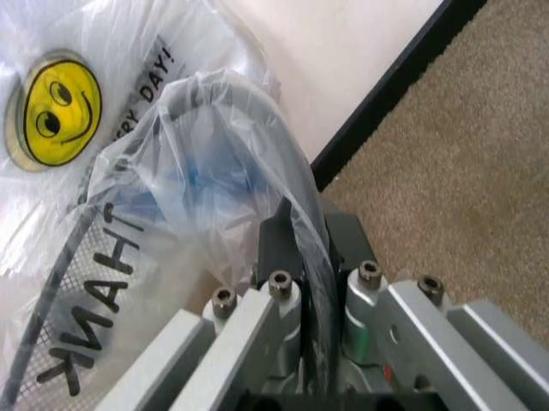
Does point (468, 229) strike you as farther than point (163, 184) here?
Yes

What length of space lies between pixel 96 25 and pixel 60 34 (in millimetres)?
32

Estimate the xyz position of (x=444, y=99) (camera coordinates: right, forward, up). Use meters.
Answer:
(0.240, 0.382, 0.112)

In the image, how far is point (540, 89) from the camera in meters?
0.308

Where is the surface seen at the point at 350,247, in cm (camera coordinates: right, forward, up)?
(3.0, 10.5, -1.1)

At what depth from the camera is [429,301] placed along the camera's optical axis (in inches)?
2.95

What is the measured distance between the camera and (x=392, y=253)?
38.2cm

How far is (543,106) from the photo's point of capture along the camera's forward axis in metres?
0.303

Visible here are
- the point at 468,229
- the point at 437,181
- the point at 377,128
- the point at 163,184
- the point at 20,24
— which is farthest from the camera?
the point at 377,128

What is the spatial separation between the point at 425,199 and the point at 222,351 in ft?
1.230

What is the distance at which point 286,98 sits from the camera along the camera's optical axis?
1.261 feet

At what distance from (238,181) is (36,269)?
13.11 inches

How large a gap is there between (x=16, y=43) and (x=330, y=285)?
31.3cm

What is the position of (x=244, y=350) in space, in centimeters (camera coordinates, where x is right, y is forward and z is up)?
(-0.7, 6.6, -2.5)

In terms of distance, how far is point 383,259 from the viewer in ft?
1.276

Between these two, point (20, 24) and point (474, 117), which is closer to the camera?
point (20, 24)

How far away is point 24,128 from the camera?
0.283 m

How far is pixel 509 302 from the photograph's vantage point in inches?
11.15

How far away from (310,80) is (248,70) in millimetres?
119

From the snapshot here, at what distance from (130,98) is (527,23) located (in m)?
0.467

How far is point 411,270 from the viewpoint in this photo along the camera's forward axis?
35.9 centimetres

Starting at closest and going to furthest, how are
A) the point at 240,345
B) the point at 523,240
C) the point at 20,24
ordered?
the point at 240,345 → the point at 20,24 → the point at 523,240

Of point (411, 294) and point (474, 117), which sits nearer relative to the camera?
point (411, 294)
